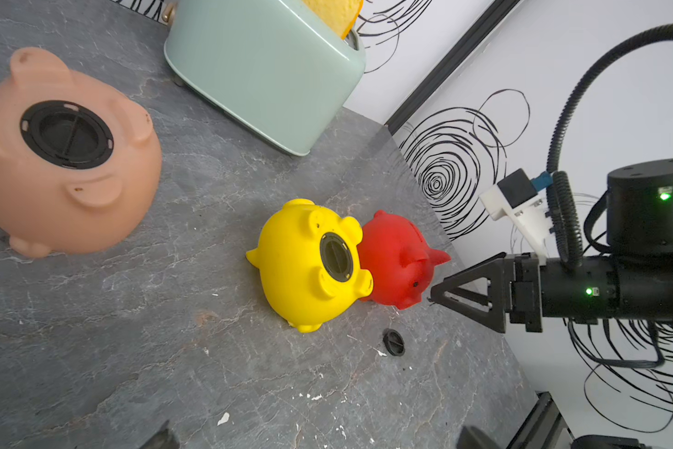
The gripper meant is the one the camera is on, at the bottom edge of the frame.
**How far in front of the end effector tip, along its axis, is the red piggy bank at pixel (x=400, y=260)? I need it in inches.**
11.0in from the fingertips.

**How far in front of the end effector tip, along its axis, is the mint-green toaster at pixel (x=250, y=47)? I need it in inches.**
14.5in from the fingertips.

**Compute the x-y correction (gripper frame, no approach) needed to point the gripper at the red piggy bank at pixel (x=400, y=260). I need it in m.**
Move the gripper 0.103m right and 0.079m down.

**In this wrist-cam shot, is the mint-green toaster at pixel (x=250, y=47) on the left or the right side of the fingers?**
I'd say left.

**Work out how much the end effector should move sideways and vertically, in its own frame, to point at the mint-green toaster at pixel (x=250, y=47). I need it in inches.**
Shift 3.0in left and 5.4in up.

